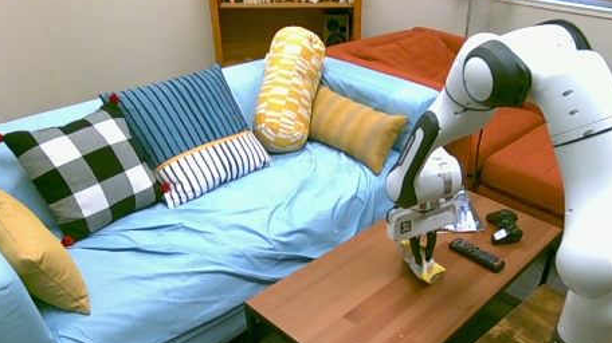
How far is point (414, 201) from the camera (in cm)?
114.9
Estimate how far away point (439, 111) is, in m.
1.017
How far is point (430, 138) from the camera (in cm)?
103.2
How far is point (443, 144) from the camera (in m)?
1.038
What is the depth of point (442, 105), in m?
1.014
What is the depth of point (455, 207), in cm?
135.8
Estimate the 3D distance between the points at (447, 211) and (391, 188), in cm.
25.2
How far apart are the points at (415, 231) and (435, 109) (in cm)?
38.3
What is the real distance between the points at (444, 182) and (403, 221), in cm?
18.1
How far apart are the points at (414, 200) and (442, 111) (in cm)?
21.1
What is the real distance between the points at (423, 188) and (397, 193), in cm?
5.6
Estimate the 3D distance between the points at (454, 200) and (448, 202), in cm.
1.8
